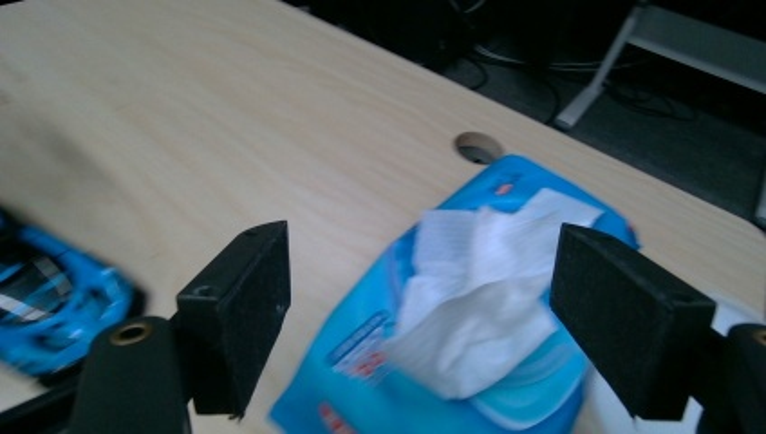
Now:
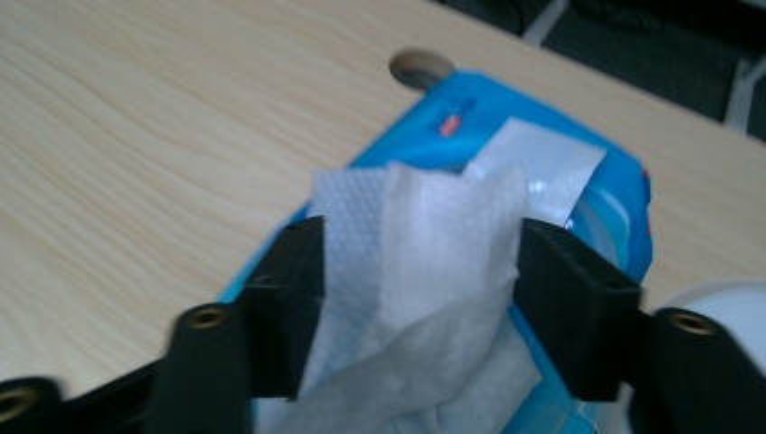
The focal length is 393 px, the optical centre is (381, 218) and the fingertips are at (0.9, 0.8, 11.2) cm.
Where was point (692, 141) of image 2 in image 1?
[686, 214]
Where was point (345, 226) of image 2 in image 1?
[439, 243]
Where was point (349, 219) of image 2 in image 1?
[441, 239]
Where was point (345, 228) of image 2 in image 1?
[439, 244]
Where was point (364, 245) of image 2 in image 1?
[451, 250]
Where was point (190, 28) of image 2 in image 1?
[313, 108]
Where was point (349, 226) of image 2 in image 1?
[441, 243]
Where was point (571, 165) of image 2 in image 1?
[580, 217]
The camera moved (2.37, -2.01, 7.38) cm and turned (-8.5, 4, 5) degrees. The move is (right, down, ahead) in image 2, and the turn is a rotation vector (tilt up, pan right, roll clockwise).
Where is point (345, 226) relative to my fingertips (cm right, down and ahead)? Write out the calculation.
In image 1: (439, 243)
Lens distortion: small
Without the rotation = (439, 243) rotated by (8.5, -4, -5) degrees = (411, 181)
Parallax in x = 411 - 345 = 66 px
Pixels from centre = 411 - 381 = 30 px
Depth = (focal length * move right - pixels from centre * move ahead) / parallax = (393 * 2.37 - 30 * 7.38) / 66 = (931.41 - 221.4) / 66 = 710.01 / 66 = 10.8 cm
Right of the camera = (x - centre x) * depth / focal length = (345 - 381) * 10.8 / 393 = -1.0 cm
Down from the camera = (y - centre y) * depth / focal length = (226 - 218) * 10.8 / 393 = 0.2 cm
From the fingertips = (right, down, depth) - fingertips = (-1.0, 0.2, 10.8) - (0.9, 0.8, 11.2) = (-1.9, -0.6, -0.4) cm
Between the fingers? yes
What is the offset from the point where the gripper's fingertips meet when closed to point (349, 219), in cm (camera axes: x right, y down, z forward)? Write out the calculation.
In image 1: (441, 239)
Lens distortion: small
Without the rotation = (441, 239) rotated by (8.5, -4, -5) degrees = (412, 177)
Parallax in x = 412 - 349 = 63 px
Pixels from centre = 412 - 381 = 31 px
Depth = (focal length * move right - pixels from centre * move ahead) / parallax = (393 * 2.37 - 31 * 7.38) / 63 = (931.41 - 228.78) / 63 = 702.63 / 63 = 11.2 cm
Right of the camera = (x - centre x) * depth / focal length = (349 - 381) * 11.2 / 393 = -0.9 cm
Down from the camera = (y - centre y) * depth / focal length = (219 - 218) * 11.2 / 393 = 0.0 cm
From the fingertips = (right, down, depth) - fingertips = (-0.9, 0.0, 11.2) - (0.9, 0.8, 11.2) = (-1.8, -0.8, 0.0) cm
Between the fingers? yes
